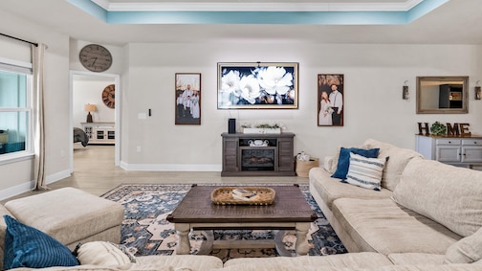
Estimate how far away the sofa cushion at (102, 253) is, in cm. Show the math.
Edge pixels: (76, 257), (136, 257)
True size ≈ 24.5 cm
Apparent size = 136 − 76 = 60 px
Focal length ≈ 260 px
Distance = focal length × true size ÷ apparent size = 260 × 24.5 ÷ 60 = 106.2 cm
